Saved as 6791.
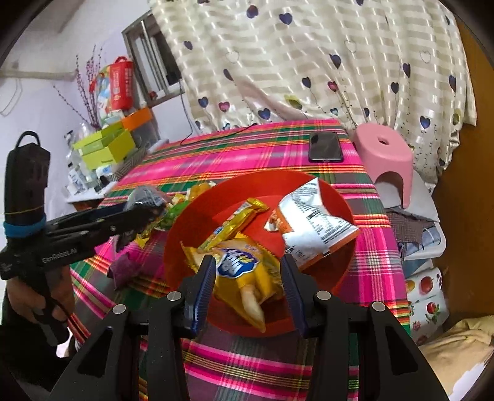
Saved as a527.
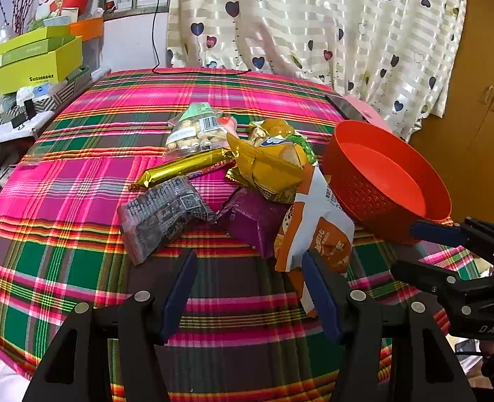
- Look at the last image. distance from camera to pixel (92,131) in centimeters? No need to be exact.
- 28 cm
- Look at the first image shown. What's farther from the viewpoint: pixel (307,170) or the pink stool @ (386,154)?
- the pink stool @ (386,154)
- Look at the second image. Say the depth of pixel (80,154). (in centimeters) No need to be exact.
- 24 cm
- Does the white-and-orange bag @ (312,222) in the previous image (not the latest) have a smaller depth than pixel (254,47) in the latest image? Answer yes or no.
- yes
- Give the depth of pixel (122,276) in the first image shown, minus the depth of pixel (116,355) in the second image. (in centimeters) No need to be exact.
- 12 cm
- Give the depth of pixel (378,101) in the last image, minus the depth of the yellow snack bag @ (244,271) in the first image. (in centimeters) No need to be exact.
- 66 cm
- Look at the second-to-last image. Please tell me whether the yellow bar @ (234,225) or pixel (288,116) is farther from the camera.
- pixel (288,116)
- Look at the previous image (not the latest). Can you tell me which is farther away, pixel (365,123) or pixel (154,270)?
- pixel (365,123)
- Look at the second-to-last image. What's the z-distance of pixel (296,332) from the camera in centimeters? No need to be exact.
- 15 cm
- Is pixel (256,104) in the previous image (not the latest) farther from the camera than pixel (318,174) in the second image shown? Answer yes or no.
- yes
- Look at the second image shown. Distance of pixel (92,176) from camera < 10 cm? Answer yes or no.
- no
